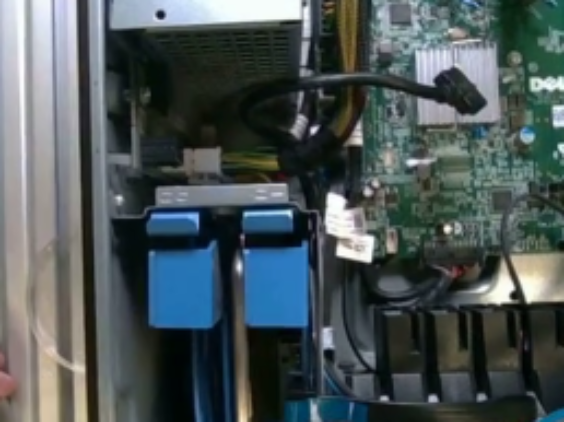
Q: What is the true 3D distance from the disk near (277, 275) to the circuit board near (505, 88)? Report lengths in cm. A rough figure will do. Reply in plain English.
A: The real-world distance between the disk near (277, 275) and the circuit board near (505, 88) is approximately 21 cm.
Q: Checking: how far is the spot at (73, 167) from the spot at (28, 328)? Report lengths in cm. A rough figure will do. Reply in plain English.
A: In the real scene, the spot at (73, 167) and the spot at (28, 328) are separated by 10 cm, point to point.
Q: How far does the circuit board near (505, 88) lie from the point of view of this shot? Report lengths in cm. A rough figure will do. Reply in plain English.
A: The circuit board near (505, 88) appears at a camera distance of 34 cm.
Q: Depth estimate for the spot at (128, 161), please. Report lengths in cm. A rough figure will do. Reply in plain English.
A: The spot at (128, 161) sits 21 cm from the camera.
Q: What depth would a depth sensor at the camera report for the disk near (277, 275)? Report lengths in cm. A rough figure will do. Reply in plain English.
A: The estimated depth of the disk near (277, 275) from the camera is 20 cm.
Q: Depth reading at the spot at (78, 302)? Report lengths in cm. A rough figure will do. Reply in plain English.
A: From the lens, the spot at (78, 302) is about 36 cm away.
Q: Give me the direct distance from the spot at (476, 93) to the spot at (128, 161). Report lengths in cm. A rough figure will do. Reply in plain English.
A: The straight-line distance between the spot at (476, 93) and the spot at (128, 161) is 17 cm.
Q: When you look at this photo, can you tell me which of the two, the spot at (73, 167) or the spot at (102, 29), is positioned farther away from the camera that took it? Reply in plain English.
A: Comparing the spot at (73, 167) with the spot at (102, 29), the object at greater depth is the spot at (73, 167).
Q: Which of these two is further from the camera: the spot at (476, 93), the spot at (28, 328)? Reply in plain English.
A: Between the spot at (476, 93) and the spot at (28, 328), the object deeper in the scene is the spot at (28, 328).
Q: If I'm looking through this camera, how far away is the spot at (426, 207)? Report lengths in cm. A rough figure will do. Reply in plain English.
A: The spot at (426, 207) is at a depth of 34 cm.
